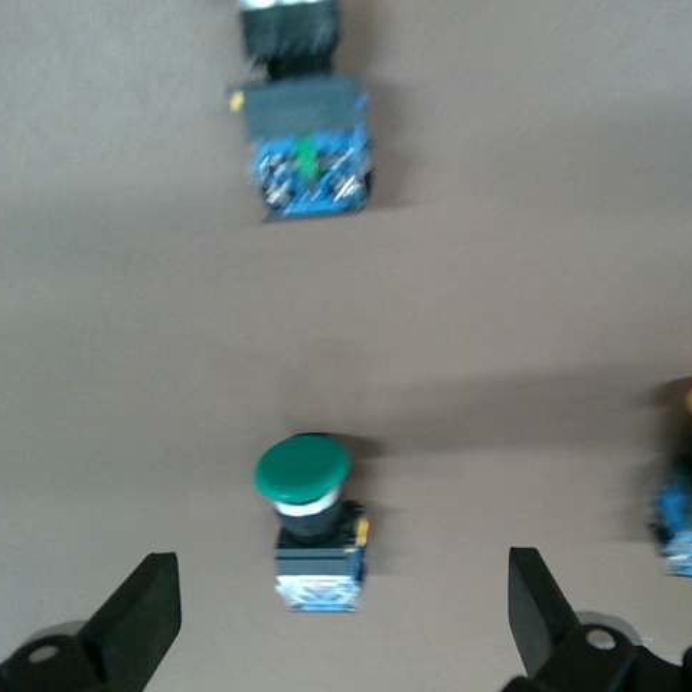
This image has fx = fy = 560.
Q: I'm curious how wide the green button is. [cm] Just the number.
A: 3.8
